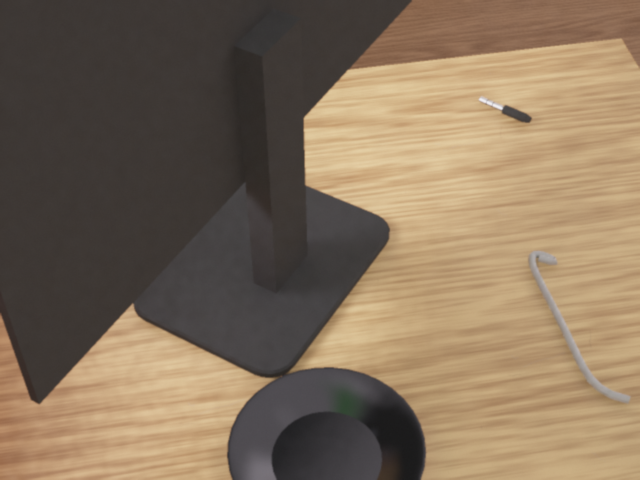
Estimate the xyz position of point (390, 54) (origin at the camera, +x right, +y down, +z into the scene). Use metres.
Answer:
(0.164, -0.432, 2.548)

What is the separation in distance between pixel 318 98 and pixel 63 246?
34.2 cm

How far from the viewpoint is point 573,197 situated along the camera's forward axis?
110.0 cm

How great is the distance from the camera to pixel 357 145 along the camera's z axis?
115.7 centimetres

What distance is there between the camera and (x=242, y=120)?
868 millimetres

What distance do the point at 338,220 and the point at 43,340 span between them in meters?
0.39

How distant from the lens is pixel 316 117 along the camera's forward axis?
46.79 inches

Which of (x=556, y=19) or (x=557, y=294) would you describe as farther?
(x=556, y=19)

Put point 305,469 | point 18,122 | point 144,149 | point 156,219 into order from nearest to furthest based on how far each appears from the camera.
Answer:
point 18,122
point 144,149
point 156,219
point 305,469

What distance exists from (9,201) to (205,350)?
34.8cm

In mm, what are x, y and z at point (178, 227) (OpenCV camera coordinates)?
(-110, -10, 850)

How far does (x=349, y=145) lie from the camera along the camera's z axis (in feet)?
3.80

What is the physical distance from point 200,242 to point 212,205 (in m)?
0.17

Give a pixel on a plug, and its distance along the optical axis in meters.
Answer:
[507, 110], 1.180 meters

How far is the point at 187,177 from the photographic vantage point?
0.83 m

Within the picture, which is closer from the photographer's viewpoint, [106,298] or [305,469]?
[106,298]

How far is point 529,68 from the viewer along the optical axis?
1.24 metres

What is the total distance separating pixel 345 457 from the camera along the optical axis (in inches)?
35.11
